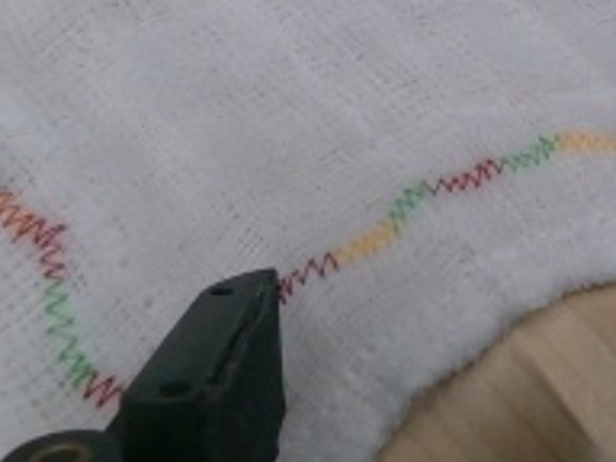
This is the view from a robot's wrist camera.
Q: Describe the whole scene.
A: A white cloth with zigzag stitching in red, green and yellow-orange fills most of the view. A black gripper part reaches in from the bottom left. A light wooden surface shows in the bottom right corner.
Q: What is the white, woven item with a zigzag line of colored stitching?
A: A piece of cloth
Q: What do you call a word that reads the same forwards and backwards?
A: A palindrome
Q: How far is point (133, 155) from me, looking through this camera? Roughly is fine. Reply in plain English.
A: Seen from the camera, point (133, 155) lies at a depth of 127 mm.
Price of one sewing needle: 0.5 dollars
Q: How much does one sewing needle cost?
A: 0.5 dollars
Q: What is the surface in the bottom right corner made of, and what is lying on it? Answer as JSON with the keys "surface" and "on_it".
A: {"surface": "wood", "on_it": "white cloth"}
Q: Can you estimate how far the cloth at (287, 43) is from point (75, 251)? Roughly is fine. Reply in plain English.
A: The cloth at (287, 43) lies at a distance from point (75, 251) of about 56 mm.
